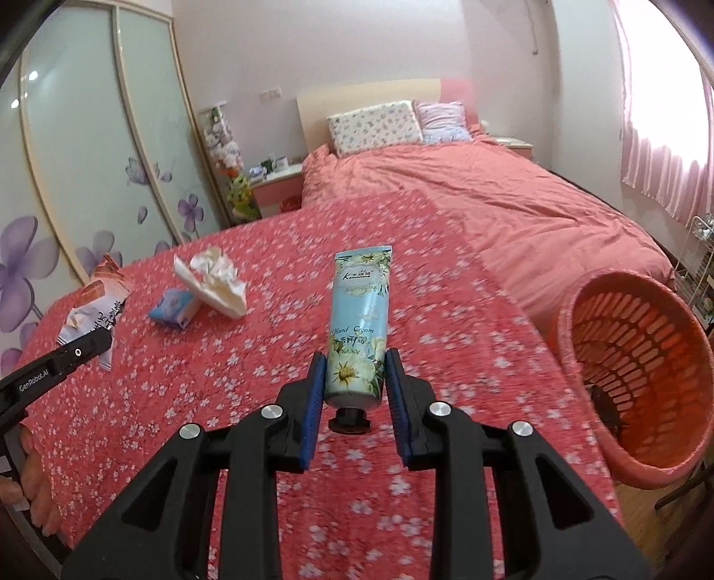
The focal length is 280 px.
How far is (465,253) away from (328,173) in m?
1.323

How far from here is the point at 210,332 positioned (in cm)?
26.0

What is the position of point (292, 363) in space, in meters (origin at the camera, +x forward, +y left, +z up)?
(0.216, 0.052, -0.059)

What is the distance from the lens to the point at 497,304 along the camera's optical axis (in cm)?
22.6

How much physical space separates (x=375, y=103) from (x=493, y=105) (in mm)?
1154

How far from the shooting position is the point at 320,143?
1.871m

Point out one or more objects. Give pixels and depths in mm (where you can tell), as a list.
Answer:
- light blue hand cream tube (360,321): 121 mm
- blue tissue pack (174,307): 270 mm
- orange slotted trash basket (638,366)
- crumpled white tissue (214,281): 259 mm

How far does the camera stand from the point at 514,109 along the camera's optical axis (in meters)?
1.883

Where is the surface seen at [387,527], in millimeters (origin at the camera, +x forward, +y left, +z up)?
(112, -17, -133)

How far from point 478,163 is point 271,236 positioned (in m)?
1.388

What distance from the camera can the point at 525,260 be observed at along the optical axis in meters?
0.621

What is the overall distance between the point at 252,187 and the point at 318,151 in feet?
1.748

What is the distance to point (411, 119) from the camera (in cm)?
172.5

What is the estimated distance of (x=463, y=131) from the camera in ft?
5.771

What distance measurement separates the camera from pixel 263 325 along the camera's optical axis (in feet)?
0.839

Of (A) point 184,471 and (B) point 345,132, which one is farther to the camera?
(B) point 345,132

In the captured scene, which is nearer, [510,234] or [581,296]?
[581,296]

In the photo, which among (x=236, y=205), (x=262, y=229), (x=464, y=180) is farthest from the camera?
(x=236, y=205)
